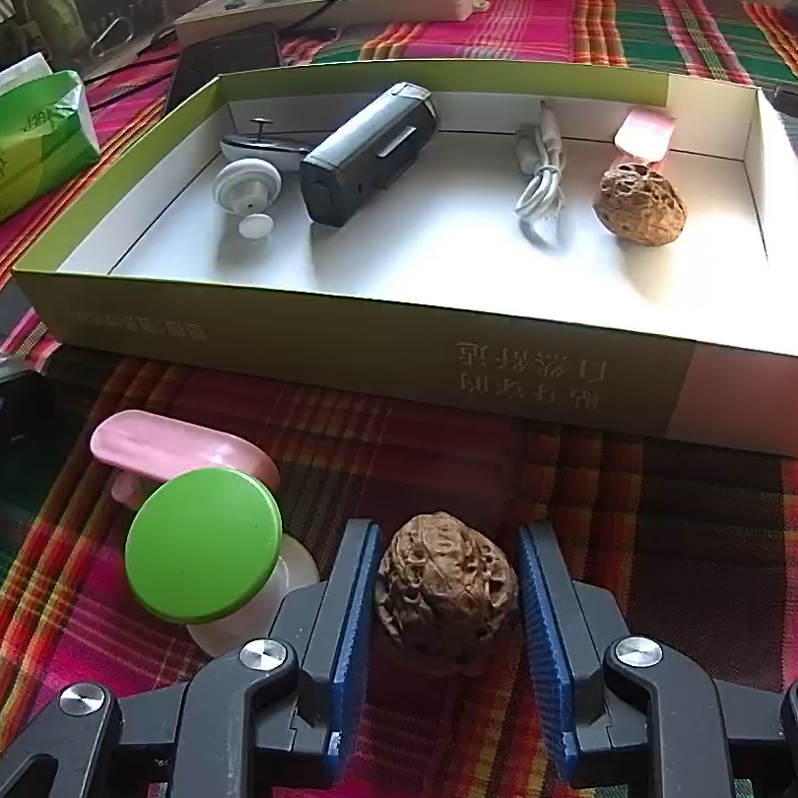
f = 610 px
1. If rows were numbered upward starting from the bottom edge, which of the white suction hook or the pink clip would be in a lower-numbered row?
The pink clip
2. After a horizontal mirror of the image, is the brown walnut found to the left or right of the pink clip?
Left
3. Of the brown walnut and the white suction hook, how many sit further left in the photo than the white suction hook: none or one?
None
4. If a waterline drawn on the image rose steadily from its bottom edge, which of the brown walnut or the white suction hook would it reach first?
The brown walnut
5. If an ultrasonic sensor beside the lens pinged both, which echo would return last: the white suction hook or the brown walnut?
The white suction hook
